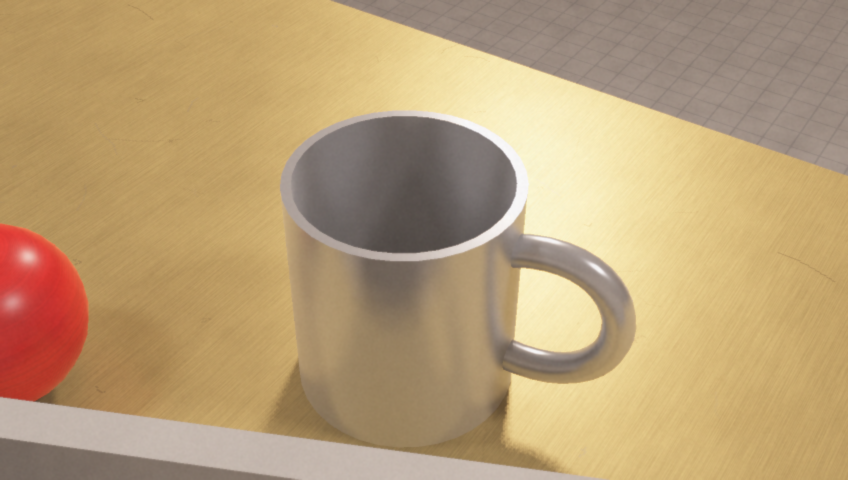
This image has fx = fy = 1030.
Of the two, the spot at column 621, row 234 and the spot at column 459, row 432, the one nearest the camera is the spot at column 459, row 432.
Relative to the camera, the mug seen at column 431, row 310 sits at a depth of 0.281 meters.
Seen from the camera, the spot at column 452, row 361 lies at a depth of 0.297 meters.
When the spot at column 117, row 28 and the spot at column 732, row 386 are compared by distance to the camera, the closer is the spot at column 732, row 386.
Measured in 3D, the distance from the spot at column 402, row 373 to the mug seen at column 431, row 310 is 0.026 meters.
The depth of the spot at column 36, row 265 is 0.307 meters.
Relative to the camera, the spot at column 402, row 373 sits at a depth of 0.296 meters.
